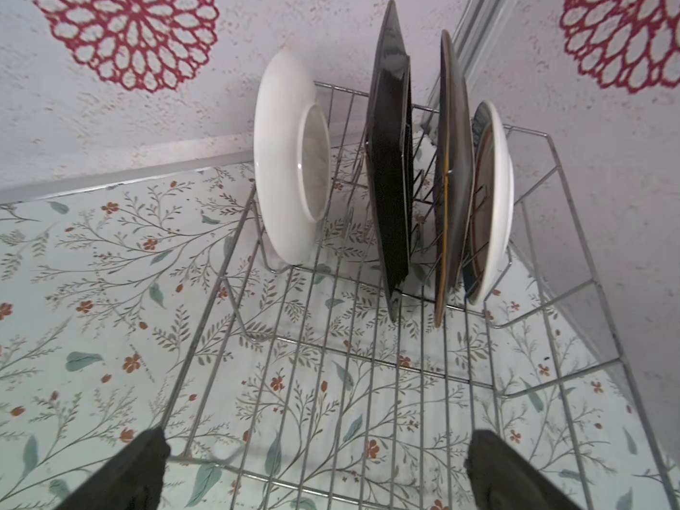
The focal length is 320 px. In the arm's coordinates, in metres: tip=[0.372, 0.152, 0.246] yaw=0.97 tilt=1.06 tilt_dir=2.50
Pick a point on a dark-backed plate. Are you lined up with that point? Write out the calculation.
Dark-backed plate: pixel (388, 138)
Going straight down, the gripper lands at: (299, 482)
Error right in the picture: about 0.047 m
Error up in the picture: about 0.167 m
Picture right, in the arm's axes = (cos(yaw), sin(yaw)) = (cos(0.97), sin(0.97)) = (0.565, 0.825)
Picture up, in the arm's axes = (-sin(yaw), cos(yaw)) = (-0.825, 0.565)
Move = error right * picture right + error up * picture up = 0.047 * (0.565, 0.825) + 0.167 * (-0.825, 0.565) = (-0.111, 0.133) m
Target = tip + move = (0.372, 0.152) + (-0.111, 0.133) = (0.261, 0.285) m
Length of the move = sqrt((-0.111)^2 + 0.133^2) = 0.173 m
Lined up (within 0.02 m)? 0.173 >= 0.02, so no
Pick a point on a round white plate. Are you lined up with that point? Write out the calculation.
Round white plate: pixel (292, 132)
Going straight down, the gripper lands at: (299, 482)
Error right in the picture: about -0.017 m
Error up in the picture: about 0.233 m
Picture right, in the arm's axes = (cos(yaw), sin(yaw)) = (cos(0.97), sin(0.97)) = (0.565, 0.825)
Picture up, in the arm's axes = (-sin(yaw), cos(yaw)) = (-0.825, 0.565)
Move = error right * picture right + error up * picture up = -0.017 * (0.565, 0.825) + 0.233 * (-0.825, 0.565) = (-0.202, 0.118) m
Target = tip + move = (0.372, 0.152) + (-0.202, 0.118) = (0.170, 0.270) m
Length of the move = sqrt((-0.202)^2 + 0.118^2) = 0.234 m
Lined up (within 0.02 m)? 0.234 >= 0.02, so no
